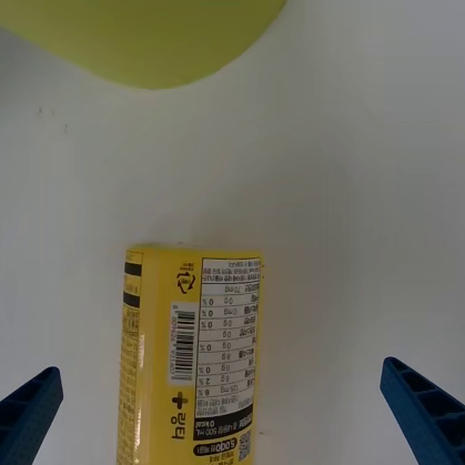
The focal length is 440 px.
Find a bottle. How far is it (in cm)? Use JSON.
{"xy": [189, 415], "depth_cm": 17.3}
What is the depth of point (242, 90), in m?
0.230
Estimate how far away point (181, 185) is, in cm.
23.9
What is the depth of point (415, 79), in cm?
20.7
